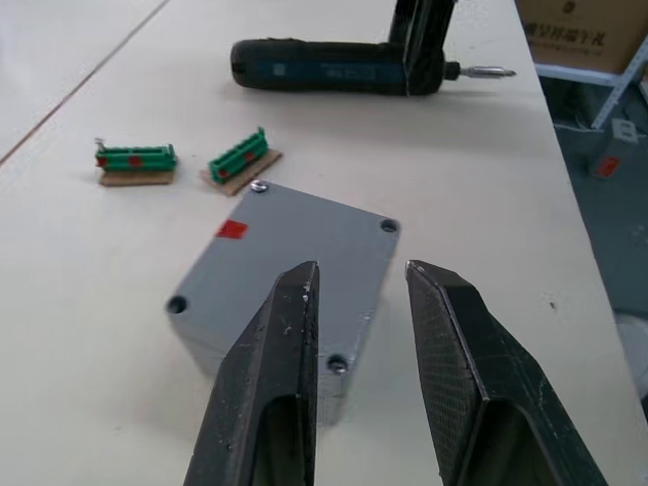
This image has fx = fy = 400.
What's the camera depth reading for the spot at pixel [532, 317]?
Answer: 204 mm.
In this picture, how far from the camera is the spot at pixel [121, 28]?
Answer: 387 mm.
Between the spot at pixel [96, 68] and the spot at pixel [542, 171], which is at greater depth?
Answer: The spot at pixel [96, 68].
